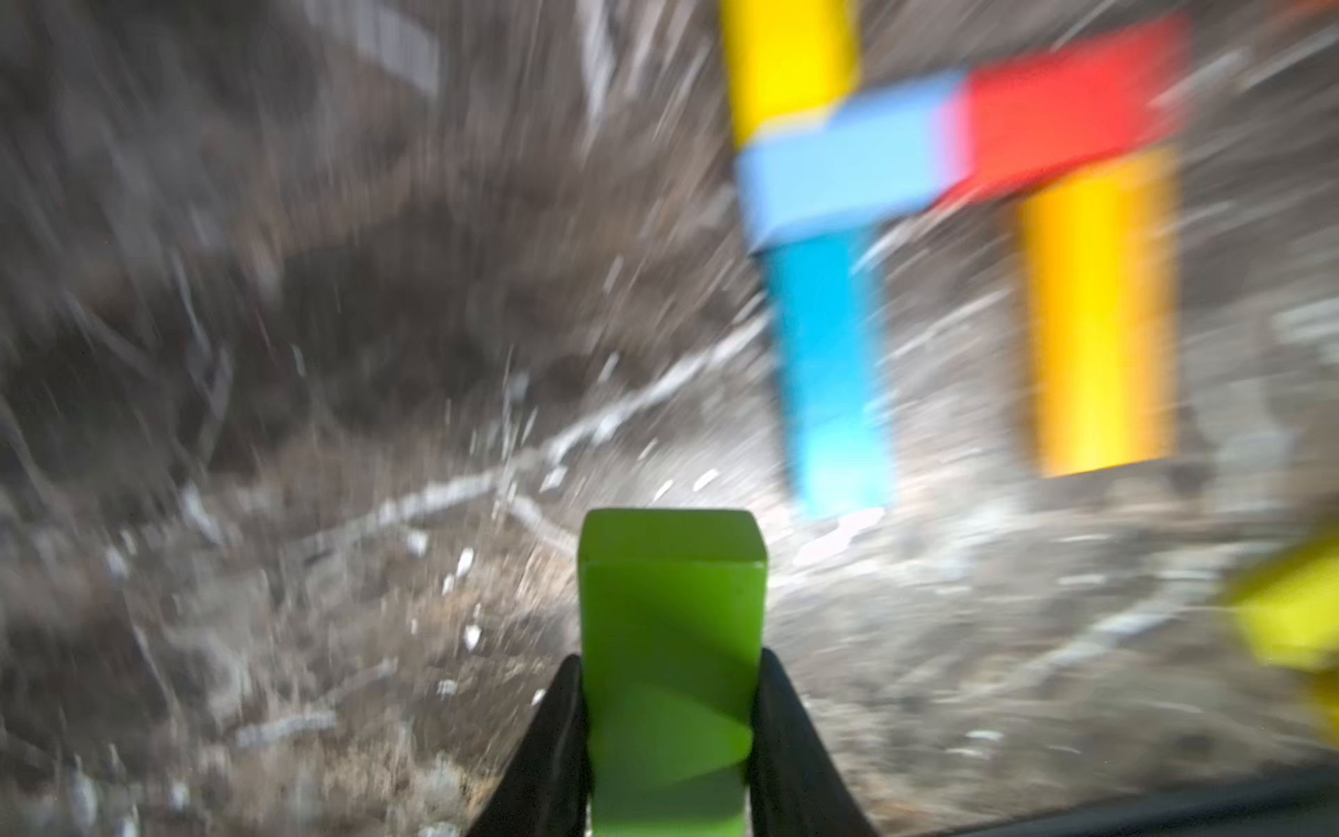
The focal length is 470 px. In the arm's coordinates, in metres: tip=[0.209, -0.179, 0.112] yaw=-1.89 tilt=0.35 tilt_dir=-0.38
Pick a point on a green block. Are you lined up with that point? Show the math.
Green block: at (671, 594)
Going straight down, the gripper lands at: (658, 671)
Error right in the picture ≈ 0.002 m
Error up in the picture ≈ 0.026 m
Picture right, in the arm's axes = (cos(yaw), sin(yaw)) = (cos(-1.89), sin(-1.89)) = (-0.314, -0.949)
Picture up, in the arm's axes = (-sin(yaw), cos(yaw)) = (0.949, -0.314)
Move = error right * picture right + error up * picture up = 0.002 * (-0.314, -0.949) + 0.026 * (0.949, -0.314) = (0.024, -0.010) m
New position = tip + move = (0.209, -0.179) + (0.024, -0.010) = (0.233, -0.189) m
Length of the move = sqrt(0.024^2 + (-0.010)^2) = 0.026 m
Lined up (within 0.02 m)? 0.026 >= 0.02, so no
